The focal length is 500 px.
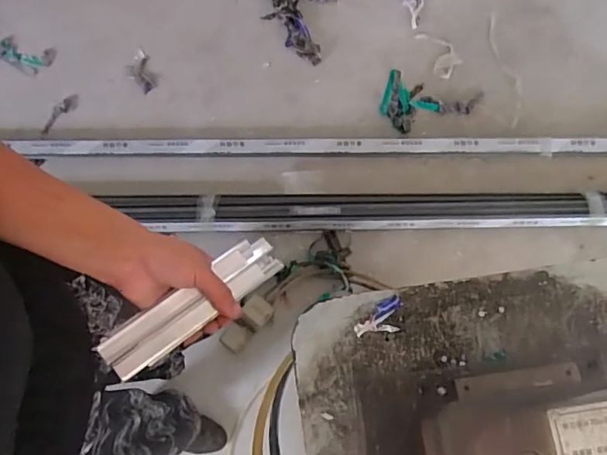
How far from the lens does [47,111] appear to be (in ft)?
5.096

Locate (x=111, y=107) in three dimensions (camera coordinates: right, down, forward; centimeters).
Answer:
(-60.7, -38.0, 157.5)

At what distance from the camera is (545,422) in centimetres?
27.9

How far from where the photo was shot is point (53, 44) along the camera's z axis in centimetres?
165.1

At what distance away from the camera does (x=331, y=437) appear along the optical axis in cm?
53.3

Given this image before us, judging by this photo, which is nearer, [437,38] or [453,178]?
[453,178]

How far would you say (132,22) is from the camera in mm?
1666

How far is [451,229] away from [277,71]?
0.734m

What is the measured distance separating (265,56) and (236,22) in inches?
6.29

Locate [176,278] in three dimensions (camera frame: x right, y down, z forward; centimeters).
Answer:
(-11.5, 4.6, 45.2)

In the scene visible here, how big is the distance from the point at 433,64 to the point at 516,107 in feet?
0.929

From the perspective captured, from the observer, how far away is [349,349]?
55.2 centimetres

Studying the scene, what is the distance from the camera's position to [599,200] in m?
1.407

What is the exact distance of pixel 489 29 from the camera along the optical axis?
158.1cm

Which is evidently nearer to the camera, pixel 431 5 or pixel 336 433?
pixel 336 433

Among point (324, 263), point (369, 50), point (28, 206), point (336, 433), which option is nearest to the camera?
point (28, 206)

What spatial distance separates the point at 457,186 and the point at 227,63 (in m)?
0.826

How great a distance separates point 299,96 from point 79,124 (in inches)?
27.29

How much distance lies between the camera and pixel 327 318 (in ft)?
1.848

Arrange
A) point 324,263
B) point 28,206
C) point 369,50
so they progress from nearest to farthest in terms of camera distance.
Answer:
1. point 28,206
2. point 324,263
3. point 369,50

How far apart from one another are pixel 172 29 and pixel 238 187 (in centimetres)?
62.0

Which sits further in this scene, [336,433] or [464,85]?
[464,85]

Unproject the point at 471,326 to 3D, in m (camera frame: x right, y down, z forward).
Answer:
(0.188, 0.110, 0.558)
